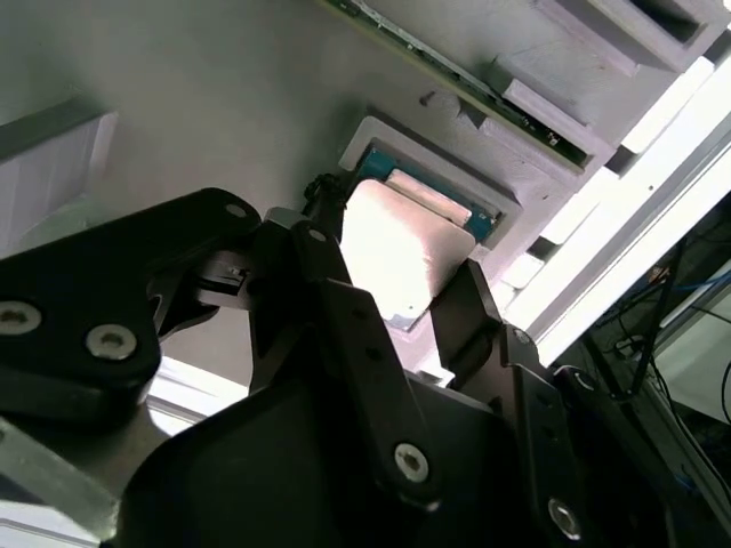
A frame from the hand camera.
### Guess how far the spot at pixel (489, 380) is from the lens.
110 millimeters

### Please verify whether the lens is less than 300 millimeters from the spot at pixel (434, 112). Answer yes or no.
yes

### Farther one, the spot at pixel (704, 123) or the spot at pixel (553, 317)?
the spot at pixel (553, 317)

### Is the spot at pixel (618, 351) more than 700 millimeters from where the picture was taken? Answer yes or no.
yes

